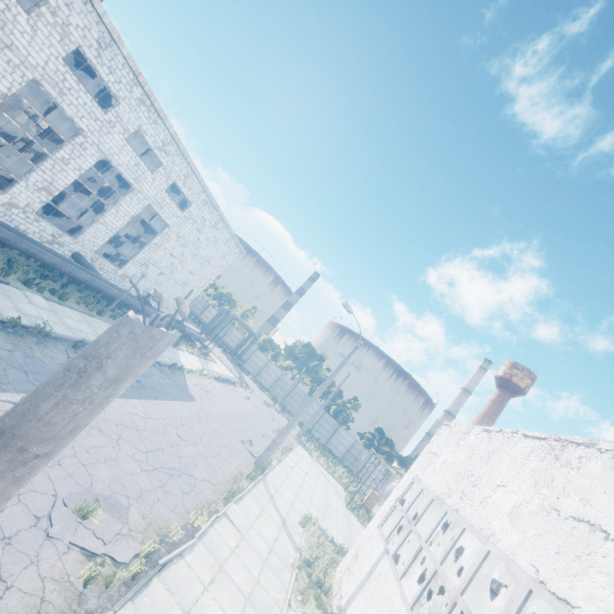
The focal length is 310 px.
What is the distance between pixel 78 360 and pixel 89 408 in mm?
330

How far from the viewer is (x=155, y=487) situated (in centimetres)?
881

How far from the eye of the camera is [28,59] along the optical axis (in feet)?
44.0

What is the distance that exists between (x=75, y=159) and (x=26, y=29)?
5.60m

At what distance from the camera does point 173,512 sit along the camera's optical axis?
8492 mm

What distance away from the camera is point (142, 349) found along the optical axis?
2.15 meters

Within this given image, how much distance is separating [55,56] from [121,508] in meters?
18.9

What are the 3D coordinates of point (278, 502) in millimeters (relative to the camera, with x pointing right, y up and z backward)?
(-1357, -9360, -14719)

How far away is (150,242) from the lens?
24.8 m

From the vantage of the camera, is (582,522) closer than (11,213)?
Yes

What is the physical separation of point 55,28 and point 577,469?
2352 cm

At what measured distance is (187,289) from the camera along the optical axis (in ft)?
106

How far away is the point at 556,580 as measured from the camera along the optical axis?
15.4ft

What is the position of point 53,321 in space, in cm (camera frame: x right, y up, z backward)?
(-1025, -60, -1240)

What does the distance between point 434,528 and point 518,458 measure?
3.23 m

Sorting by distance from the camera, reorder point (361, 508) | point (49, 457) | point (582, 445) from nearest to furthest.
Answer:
point (49, 457) < point (582, 445) < point (361, 508)

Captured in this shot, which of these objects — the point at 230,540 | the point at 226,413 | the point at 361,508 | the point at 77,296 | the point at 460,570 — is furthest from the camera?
the point at 361,508

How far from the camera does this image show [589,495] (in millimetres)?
5242

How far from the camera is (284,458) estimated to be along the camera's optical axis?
72.8 feet

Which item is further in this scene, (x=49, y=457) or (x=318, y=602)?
(x=318, y=602)

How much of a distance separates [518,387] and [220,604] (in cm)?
8470

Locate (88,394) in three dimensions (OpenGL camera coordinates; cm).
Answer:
(-144, -58, -203)

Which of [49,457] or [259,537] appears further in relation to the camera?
[259,537]
